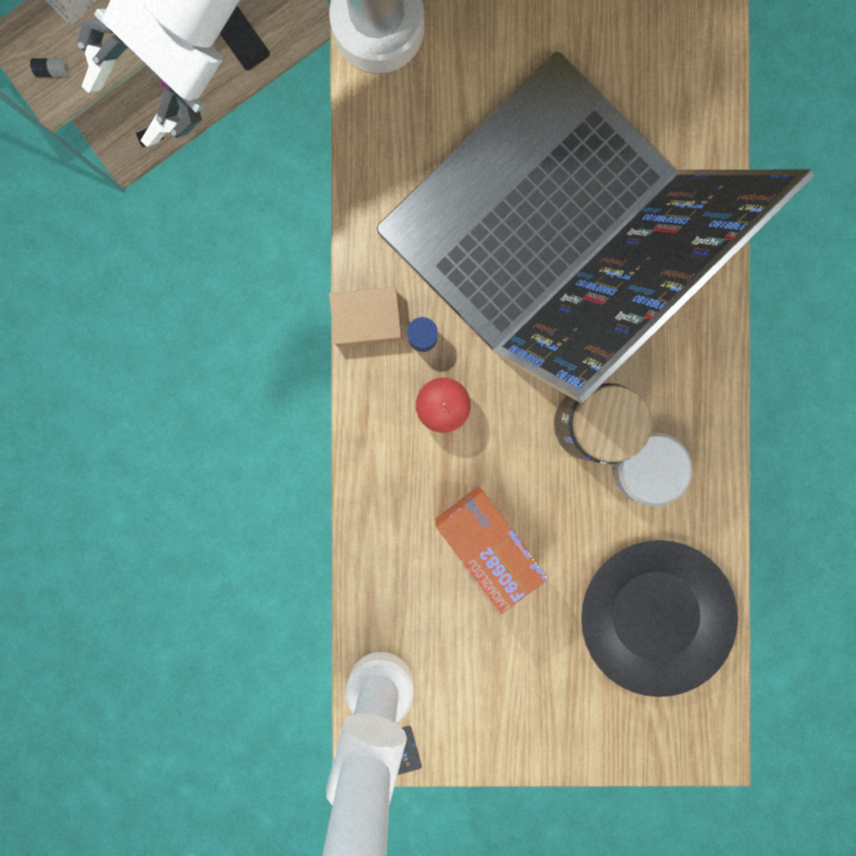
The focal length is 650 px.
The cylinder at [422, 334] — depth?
74.1 cm.
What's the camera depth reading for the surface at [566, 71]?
77.1 cm.
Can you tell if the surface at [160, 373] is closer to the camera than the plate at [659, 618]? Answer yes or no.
No.
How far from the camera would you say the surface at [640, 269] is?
68.1 cm.
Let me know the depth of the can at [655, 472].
74.8 cm.
